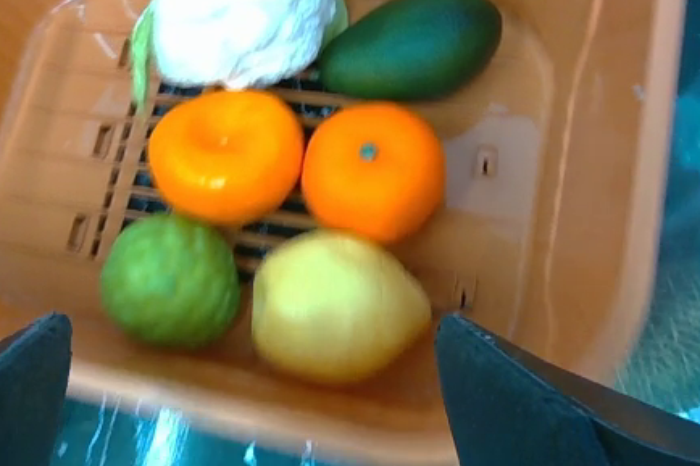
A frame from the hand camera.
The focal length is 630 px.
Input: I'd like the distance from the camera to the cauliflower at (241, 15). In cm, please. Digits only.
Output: 30.9
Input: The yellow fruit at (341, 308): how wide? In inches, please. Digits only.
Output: 3.0
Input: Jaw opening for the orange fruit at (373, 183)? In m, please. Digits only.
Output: 0.072
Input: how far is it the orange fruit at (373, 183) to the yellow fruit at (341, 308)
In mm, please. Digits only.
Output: 65
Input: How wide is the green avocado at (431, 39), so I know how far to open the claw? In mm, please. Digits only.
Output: 58
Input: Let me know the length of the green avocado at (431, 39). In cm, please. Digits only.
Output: 9.6
